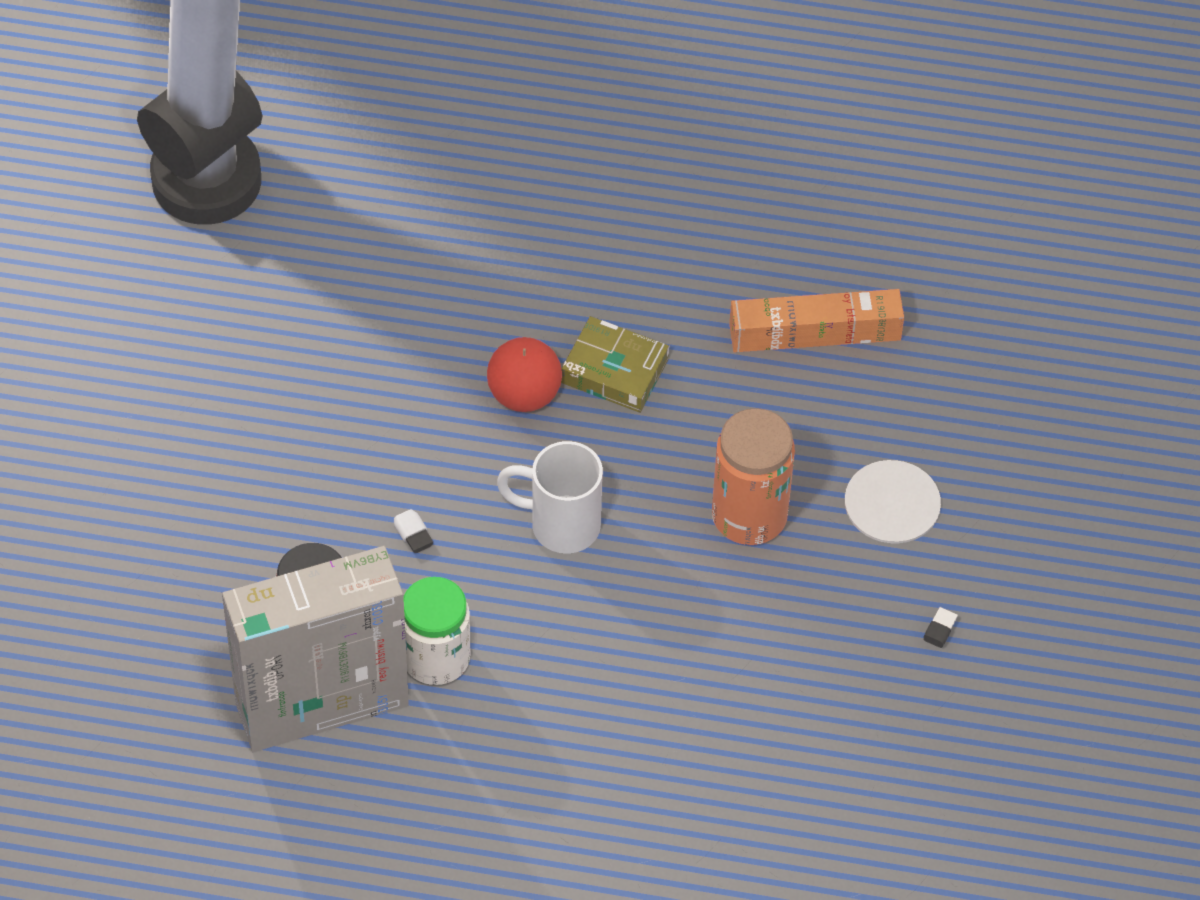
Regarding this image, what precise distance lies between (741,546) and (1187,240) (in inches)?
24.18

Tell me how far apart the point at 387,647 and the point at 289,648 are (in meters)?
0.107

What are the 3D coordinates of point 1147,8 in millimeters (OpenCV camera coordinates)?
(603, -486, 4282)

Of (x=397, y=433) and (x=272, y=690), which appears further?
(x=397, y=433)

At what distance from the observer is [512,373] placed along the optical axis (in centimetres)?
392.6

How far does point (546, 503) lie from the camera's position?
3.822 m

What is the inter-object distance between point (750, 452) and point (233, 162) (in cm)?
68.0

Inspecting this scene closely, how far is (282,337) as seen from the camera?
402.4 cm

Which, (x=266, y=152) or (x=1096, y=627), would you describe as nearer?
(x=1096, y=627)

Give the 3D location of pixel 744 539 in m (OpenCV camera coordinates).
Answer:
(0.144, 0.089, 3.883)

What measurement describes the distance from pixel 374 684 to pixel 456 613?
0.105 metres

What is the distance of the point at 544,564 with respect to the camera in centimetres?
388.1

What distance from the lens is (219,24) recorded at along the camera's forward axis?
12.561 feet

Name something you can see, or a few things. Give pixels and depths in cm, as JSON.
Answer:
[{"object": "box", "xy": [317, 648], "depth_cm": 363.8}, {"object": "coaster", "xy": [892, 501], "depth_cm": 392.3}]

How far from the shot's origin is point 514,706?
149.30 inches

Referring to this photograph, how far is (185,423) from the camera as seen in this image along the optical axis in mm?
3964

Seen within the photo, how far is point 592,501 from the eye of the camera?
382.6cm

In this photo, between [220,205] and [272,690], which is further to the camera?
[220,205]
